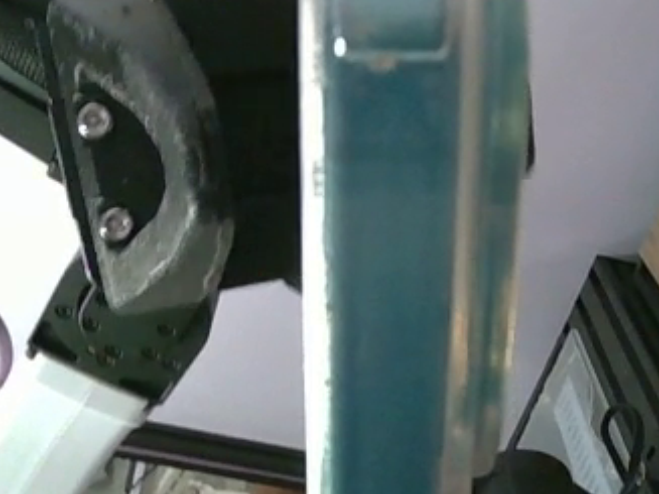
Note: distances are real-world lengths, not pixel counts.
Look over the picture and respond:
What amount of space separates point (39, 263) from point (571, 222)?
18.00 inches

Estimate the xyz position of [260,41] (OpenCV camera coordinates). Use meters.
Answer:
(-0.015, -0.046, 0.181)

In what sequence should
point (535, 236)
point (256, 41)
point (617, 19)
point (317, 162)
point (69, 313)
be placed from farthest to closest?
point (535, 236) > point (617, 19) > point (69, 313) > point (256, 41) > point (317, 162)

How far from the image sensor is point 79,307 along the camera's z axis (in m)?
0.291

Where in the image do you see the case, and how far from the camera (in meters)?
(402, 236), 0.047 meters

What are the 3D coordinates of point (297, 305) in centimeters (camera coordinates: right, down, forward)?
(-2.8, 5.3, 70.7)

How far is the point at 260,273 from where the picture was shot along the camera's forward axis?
191 mm

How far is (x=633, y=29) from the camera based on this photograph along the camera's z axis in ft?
1.900

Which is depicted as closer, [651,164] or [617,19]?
[617,19]

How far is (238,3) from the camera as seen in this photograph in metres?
0.180

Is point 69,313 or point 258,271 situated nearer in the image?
point 258,271

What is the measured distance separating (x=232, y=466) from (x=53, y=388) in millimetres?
500

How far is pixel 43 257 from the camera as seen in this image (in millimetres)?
685

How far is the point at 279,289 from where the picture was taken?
2.297 ft

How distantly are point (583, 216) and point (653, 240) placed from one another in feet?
0.290

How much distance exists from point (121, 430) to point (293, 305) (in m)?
0.392

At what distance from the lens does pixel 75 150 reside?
0.175m

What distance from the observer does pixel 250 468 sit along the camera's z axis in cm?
78.3
